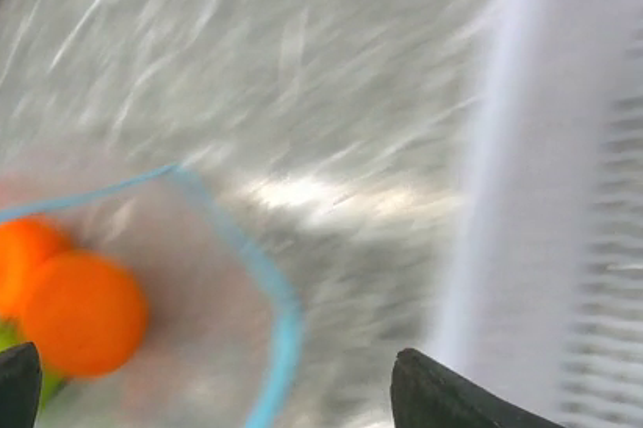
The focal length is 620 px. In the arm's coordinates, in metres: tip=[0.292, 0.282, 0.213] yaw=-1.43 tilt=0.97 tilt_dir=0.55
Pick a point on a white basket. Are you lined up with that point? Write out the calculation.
White basket: at (581, 310)
Where the gripper would land if it went straight down: (424, 317)
Offset right in the picture ≈ 0.074 m
Offset up in the picture ≈ 0.006 m
Picture right, in the arm's axes = (cos(yaw), sin(yaw)) = (cos(-1.43), sin(-1.43)) = (0.140, -0.990)
Picture up, in the arm's axes = (-sin(yaw), cos(yaw)) = (0.990, 0.140)
Move = offset right · picture right + offset up · picture up = 0.074 · (0.140, -0.990) + 0.006 · (0.990, 0.140) = (0.016, -0.072) m
New position = tip + move = (0.292, 0.282) + (0.016, -0.072) = (0.308, 0.210) m
Distance to move = √(0.016² + (-0.072)²) = 0.074 m
Lined up (within 0.02 m)? 0.074 ≥ 0.02, so no
